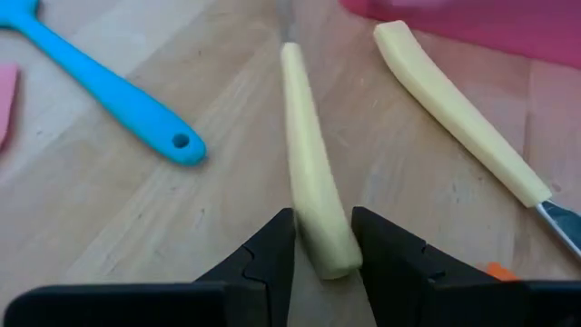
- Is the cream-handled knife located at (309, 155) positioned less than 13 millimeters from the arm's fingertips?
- No
